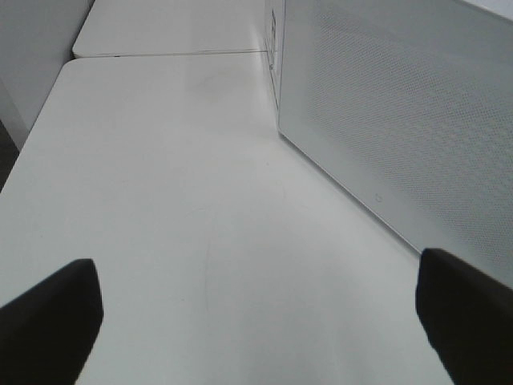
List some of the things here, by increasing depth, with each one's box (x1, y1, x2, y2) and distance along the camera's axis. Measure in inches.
1. gray desk divider panel: [279, 0, 513, 287], 13.7 in
2. gray desk divider panel: [0, 0, 94, 149], 24.0 in

